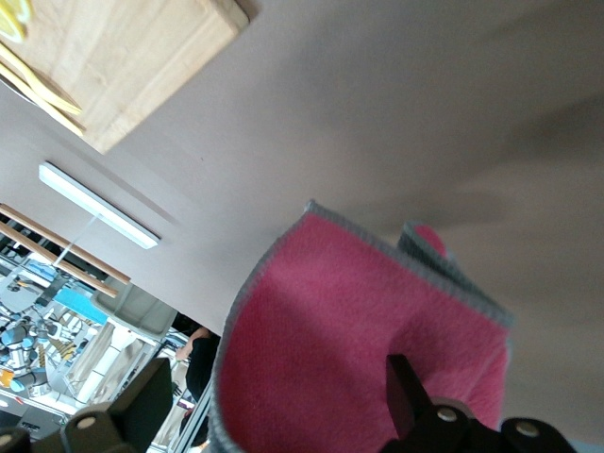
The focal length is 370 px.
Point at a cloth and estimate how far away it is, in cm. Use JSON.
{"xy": [334, 299], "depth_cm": 17.0}
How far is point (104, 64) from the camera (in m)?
0.309
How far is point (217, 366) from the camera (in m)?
0.161
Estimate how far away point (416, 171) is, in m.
0.284
